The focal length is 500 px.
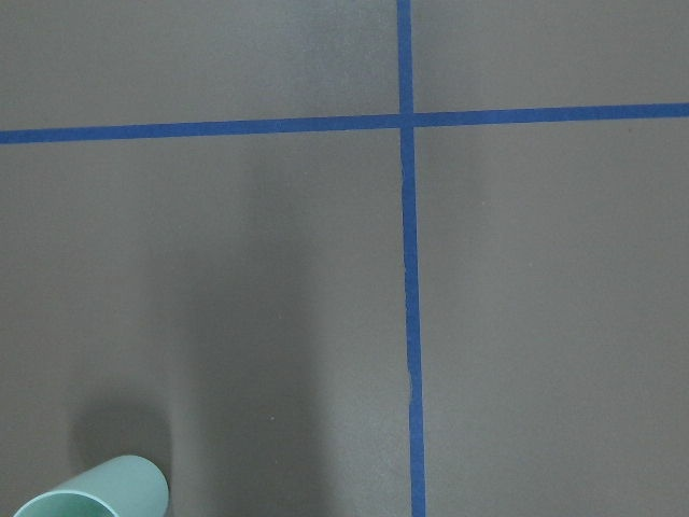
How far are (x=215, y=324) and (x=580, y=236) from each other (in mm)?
272

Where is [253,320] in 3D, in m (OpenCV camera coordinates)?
(-0.067, 0.047, 0.364)

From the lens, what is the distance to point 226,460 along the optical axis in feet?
1.187

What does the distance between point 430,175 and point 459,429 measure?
0.607 ft

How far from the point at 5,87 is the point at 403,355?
0.358 metres

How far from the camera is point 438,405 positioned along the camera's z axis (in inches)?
14.12

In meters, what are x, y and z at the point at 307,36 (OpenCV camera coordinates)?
(-0.028, -0.163, 0.366)

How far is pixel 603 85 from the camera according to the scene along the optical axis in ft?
1.176

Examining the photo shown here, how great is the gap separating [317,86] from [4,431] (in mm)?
345

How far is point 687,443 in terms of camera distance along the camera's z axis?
0.353 metres

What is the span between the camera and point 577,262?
14.07 inches

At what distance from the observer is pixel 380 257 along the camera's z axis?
1.187ft

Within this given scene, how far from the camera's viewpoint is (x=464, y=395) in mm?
358

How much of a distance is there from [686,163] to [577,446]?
0.715 ft

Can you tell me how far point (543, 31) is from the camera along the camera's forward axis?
1.183 feet

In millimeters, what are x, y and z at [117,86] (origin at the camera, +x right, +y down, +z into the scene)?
(-169, -127, 370)

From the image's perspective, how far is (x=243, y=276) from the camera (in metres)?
0.364

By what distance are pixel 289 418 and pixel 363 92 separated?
244 millimetres
